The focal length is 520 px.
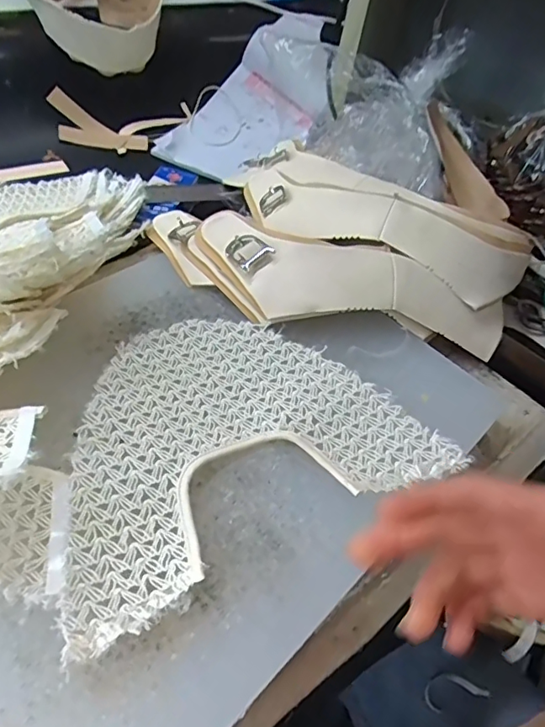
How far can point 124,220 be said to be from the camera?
1.421 ft

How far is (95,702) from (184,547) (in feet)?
0.224

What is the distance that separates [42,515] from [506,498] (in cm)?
21.3

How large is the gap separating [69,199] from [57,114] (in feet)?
0.568

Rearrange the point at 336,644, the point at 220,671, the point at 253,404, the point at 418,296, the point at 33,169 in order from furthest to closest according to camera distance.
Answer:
the point at 33,169, the point at 418,296, the point at 253,404, the point at 336,644, the point at 220,671

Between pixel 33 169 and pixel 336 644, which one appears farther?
pixel 33 169

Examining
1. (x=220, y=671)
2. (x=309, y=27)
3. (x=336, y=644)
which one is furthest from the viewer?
(x=309, y=27)

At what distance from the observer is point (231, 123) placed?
2.124 ft

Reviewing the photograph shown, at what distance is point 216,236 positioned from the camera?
38.4 cm

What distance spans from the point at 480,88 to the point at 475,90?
0.044 ft

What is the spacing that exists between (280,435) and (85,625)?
0.449 feet

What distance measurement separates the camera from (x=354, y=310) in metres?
0.359

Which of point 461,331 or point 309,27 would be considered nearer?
point 461,331

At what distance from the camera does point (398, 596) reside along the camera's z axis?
0.282 meters

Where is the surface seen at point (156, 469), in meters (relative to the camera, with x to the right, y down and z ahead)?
(-0.060, 0.055, 0.272)

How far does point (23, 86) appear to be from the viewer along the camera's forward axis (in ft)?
1.778

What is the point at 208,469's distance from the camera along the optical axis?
287 millimetres

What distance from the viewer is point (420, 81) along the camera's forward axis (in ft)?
1.824

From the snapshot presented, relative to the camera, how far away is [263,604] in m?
0.245

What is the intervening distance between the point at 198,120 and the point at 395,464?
0.511 m

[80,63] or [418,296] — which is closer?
[418,296]

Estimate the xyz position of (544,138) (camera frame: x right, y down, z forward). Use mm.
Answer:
(283, -234, 541)

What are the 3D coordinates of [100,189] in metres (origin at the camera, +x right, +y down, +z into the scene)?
(-0.154, -0.156, 0.466)
